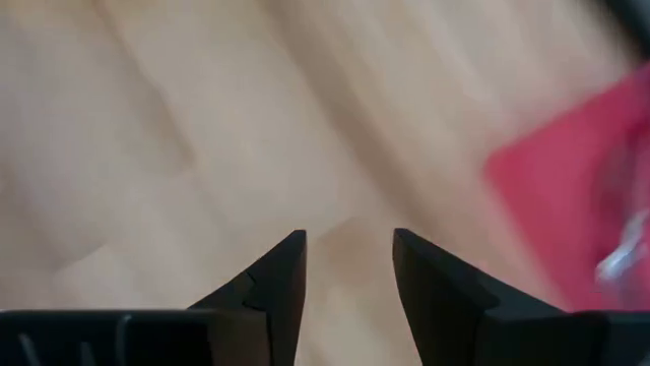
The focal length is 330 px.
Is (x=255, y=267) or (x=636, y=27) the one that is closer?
(x=255, y=267)

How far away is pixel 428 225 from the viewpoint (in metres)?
0.276

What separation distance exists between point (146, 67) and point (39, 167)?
0.374 feet

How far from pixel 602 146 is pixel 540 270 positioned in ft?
0.426

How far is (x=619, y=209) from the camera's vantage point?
0.286 m

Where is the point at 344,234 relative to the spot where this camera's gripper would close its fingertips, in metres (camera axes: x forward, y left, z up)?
(0.160, -0.008, -0.022)

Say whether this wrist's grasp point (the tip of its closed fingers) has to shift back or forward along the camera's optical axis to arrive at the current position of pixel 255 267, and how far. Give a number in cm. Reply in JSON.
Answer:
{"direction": "back", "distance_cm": 3.4}

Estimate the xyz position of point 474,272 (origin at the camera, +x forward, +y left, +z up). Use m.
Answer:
(0.074, -0.035, -0.020)

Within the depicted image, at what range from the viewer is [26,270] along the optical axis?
246mm

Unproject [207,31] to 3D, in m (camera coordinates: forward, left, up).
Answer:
(0.279, 0.097, 0.131)

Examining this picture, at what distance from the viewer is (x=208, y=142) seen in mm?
269

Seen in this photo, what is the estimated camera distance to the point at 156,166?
0.263 meters

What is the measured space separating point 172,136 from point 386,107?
181 mm

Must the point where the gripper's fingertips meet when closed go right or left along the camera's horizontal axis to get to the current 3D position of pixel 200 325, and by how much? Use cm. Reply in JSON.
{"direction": "left", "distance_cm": 2.3}

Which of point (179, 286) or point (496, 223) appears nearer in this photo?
point (179, 286)

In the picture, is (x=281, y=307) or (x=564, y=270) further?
(x=564, y=270)

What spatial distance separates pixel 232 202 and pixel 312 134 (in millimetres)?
86

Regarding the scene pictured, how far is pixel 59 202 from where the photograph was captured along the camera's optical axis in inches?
9.99

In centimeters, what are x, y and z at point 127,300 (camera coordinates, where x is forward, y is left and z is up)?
(24.9, 14.8, -8.8)

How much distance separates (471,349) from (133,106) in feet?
0.953

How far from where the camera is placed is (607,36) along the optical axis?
1.021ft

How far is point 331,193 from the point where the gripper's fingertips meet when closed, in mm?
164

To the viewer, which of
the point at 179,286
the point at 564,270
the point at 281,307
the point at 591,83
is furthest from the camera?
the point at 591,83

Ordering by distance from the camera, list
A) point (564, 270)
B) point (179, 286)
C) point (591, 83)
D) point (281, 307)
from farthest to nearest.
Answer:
point (591, 83)
point (564, 270)
point (179, 286)
point (281, 307)

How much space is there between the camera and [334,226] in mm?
269

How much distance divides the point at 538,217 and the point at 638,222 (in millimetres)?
86

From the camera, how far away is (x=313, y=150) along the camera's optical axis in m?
0.275
